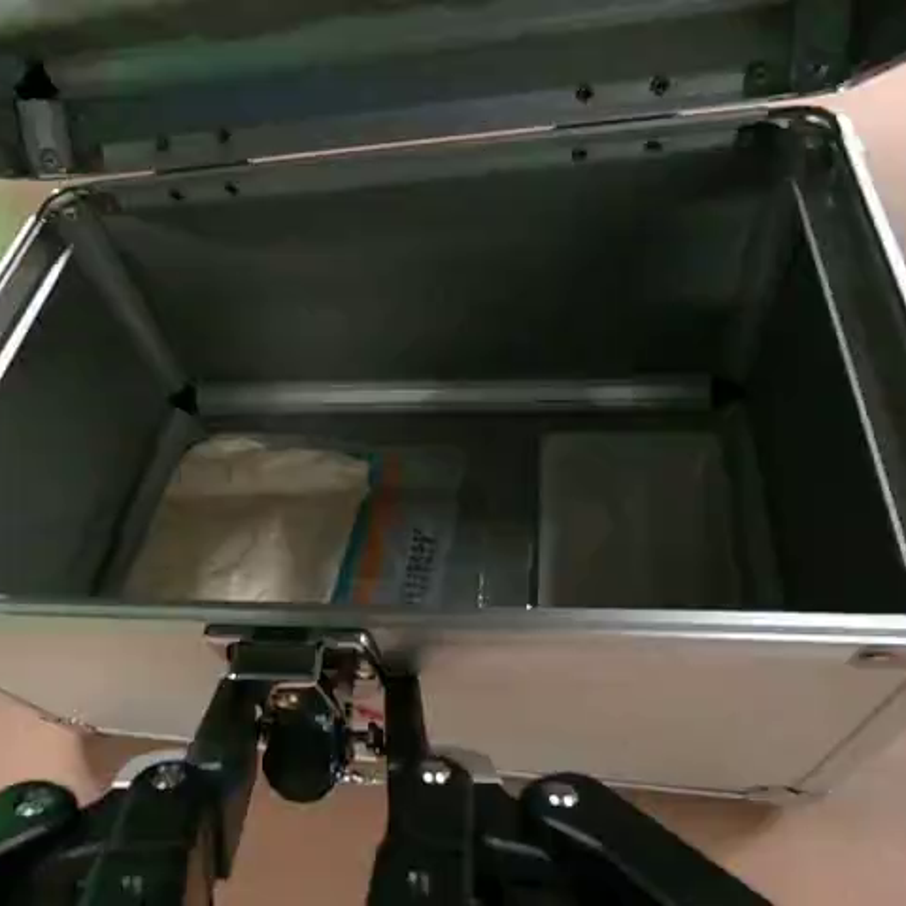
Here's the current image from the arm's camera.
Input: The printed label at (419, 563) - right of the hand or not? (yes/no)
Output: Yes
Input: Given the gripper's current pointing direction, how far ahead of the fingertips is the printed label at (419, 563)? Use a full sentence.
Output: Looking down the gripper's axis, the fingertips are behind the printed label at (419, 563) by 11.9 cm.
